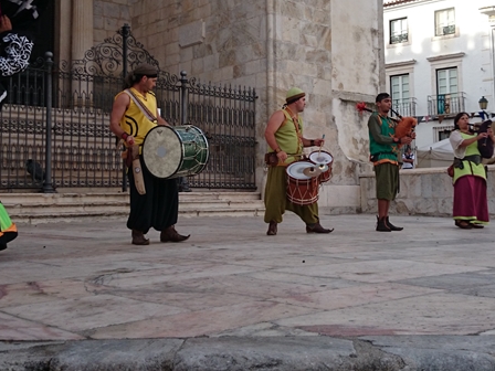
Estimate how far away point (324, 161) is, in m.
7.707
